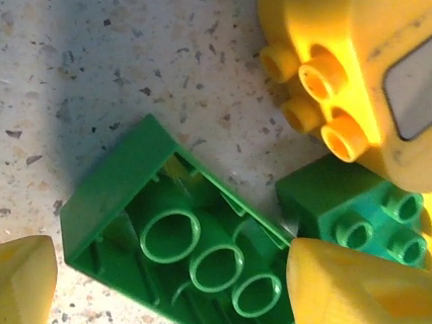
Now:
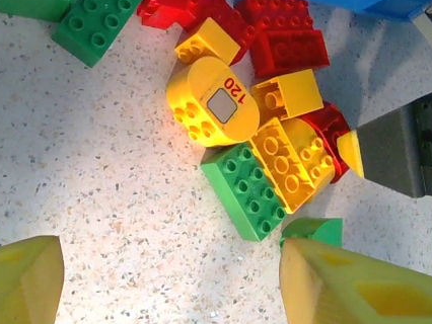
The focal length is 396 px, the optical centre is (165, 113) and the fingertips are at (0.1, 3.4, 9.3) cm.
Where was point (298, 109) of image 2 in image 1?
out of view
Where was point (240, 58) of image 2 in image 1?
out of view
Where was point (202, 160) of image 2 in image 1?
[288, 170]
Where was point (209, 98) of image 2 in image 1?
[402, 54]
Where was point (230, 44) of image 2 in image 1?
out of view
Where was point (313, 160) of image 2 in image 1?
out of view
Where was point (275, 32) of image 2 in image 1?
out of view
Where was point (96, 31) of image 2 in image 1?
out of view
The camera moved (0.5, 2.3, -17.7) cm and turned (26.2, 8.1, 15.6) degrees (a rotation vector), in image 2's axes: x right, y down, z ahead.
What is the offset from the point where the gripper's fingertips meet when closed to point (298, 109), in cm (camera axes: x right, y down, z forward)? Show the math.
Same point in image 1: out of view, so can't triangulate
Depth ~ 28.8 cm
Right of the camera = (x - centre x) * depth / focal length = (298 - 165) * 28.8 / 396 = 9.7 cm
Down from the camera = (y - centre y) * depth / focal length = (109 - 113) * 28.8 / 396 = -0.3 cm
From the fingertips = (right, down, depth) - fingertips = (9.7, -0.3, 28.8) - (0.1, 3.4, 9.3) = (9.6, -3.7, 19.5) cm
Between the fingers? no
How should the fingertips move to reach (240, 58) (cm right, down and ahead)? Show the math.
Same point in image 1: out of view, so can't triangulate
Depth ~ 29.0 cm
Right of the camera = (x - centre x) * depth / focal length = (240 - 165) * 29.0 / 396 = 5.5 cm
Down from the camera = (y - centre y) * depth / focal length = (58 - 113) * 29.0 / 396 = -4.0 cm
From the fingertips = (right, down, depth) - fingertips = (5.5, -4.0, 29.0) - (0.1, 3.4, 9.3) = (5.4, -7.4, 19.7) cm
Between the fingers? no
